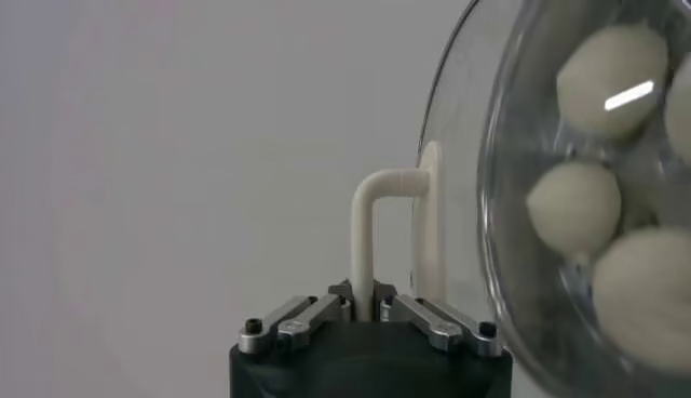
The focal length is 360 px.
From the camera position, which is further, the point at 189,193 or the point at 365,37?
the point at 365,37

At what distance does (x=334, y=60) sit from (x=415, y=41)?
0.146m

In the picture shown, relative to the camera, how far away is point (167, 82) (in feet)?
2.000

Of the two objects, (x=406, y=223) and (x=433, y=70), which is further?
(x=433, y=70)

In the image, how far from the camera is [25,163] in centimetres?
58.7

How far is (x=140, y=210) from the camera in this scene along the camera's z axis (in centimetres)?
56.6

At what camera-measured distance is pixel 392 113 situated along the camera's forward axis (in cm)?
59.1

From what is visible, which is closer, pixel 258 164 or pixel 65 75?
pixel 258 164

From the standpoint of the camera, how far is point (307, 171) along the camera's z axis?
567 mm

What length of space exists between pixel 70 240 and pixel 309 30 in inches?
20.66

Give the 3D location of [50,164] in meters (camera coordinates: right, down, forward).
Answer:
(-0.491, -0.066, 0.586)

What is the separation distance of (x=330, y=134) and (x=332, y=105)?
2.06 inches

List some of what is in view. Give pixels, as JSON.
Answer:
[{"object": "glass", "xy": [507, 162]}, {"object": "baozi", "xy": [572, 207]}]

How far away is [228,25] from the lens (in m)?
0.630

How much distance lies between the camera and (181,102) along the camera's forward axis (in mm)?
603

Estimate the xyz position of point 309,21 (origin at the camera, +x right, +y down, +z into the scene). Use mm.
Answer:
(-64, -326, 630)

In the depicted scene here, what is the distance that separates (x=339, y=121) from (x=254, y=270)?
0.272m

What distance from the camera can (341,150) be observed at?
0.576 metres
